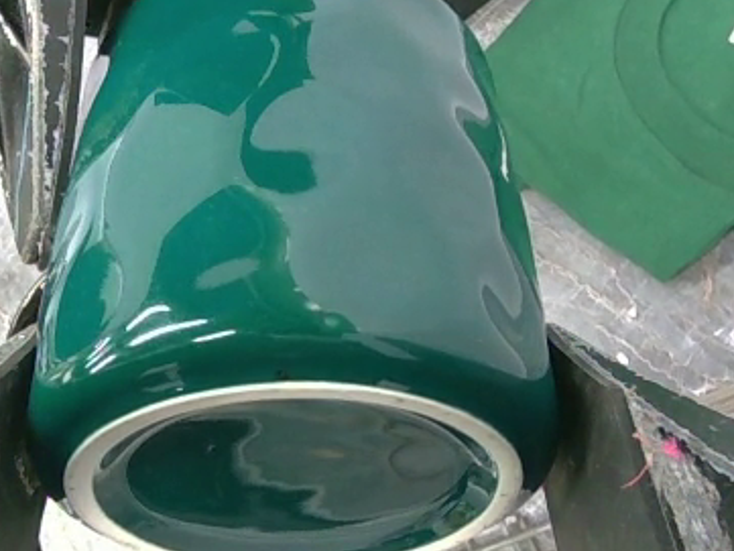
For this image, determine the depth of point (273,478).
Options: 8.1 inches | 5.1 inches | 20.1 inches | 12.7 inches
5.1 inches
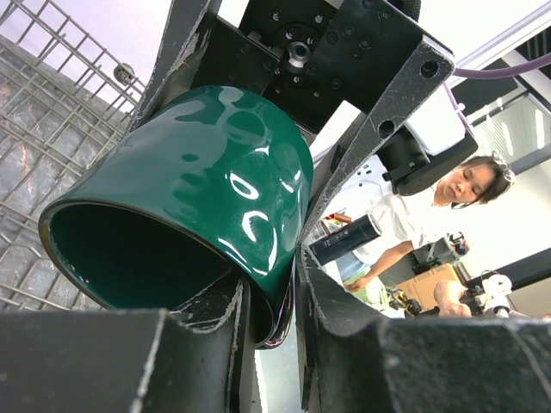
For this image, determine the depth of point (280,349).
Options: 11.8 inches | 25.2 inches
25.2 inches
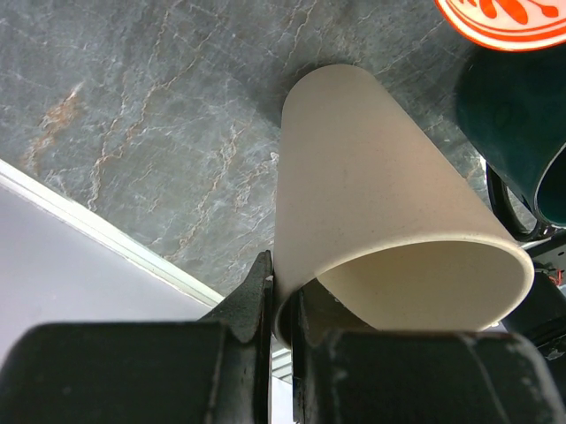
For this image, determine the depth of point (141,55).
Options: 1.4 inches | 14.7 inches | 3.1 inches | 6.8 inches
6.8 inches
